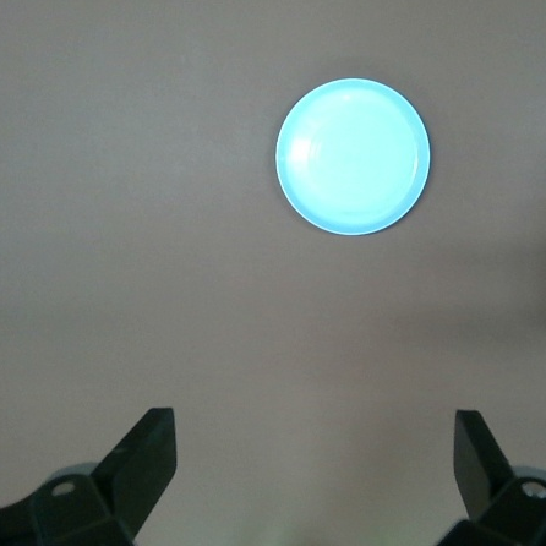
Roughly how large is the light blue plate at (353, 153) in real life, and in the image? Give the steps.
Real span ≈ 18.6 cm
Edges: (352, 78), (352, 234)
Span in the image = 234 - 78 = 156 px
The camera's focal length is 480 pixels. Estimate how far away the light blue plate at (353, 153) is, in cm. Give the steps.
Depth = focal length × real span / span in the image = 480 × 18.6 / 156 = 57.2 cm
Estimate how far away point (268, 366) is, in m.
0.63
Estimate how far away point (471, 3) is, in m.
0.56
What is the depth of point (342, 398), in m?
0.63
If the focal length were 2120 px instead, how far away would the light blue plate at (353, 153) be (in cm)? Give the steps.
Depth = focal length × real span / span in the image = 2120 × 18.6 / 156 = 252.8 cm
